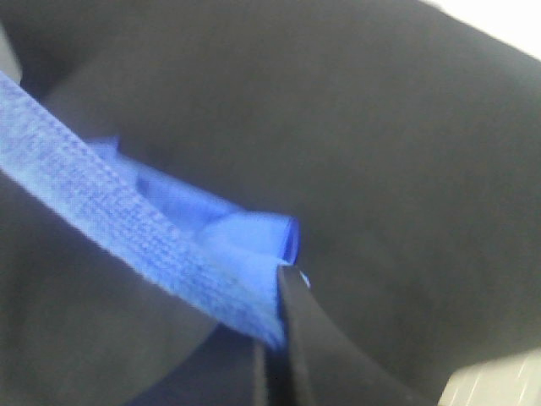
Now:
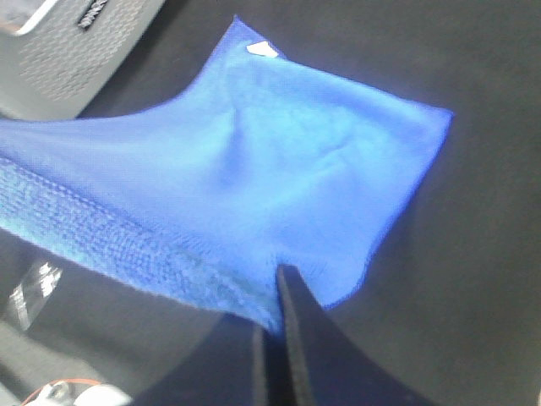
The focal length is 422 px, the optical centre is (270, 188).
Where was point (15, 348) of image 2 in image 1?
out of view
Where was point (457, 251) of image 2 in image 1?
out of view
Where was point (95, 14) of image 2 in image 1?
out of view
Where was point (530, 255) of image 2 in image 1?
out of view
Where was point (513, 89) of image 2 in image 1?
[343, 275]
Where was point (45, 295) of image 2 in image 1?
out of view
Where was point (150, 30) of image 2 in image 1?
out of view
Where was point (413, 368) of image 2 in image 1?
out of view
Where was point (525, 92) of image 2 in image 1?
[352, 280]
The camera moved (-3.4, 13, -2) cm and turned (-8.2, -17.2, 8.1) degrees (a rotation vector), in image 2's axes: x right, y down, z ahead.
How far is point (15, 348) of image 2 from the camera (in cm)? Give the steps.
In image 1: out of view, so can't triangulate
Depth by eye: about 53.2 cm
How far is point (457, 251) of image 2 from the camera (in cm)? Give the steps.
In image 1: out of view, so can't triangulate
Depth by eye: about 47.2 cm
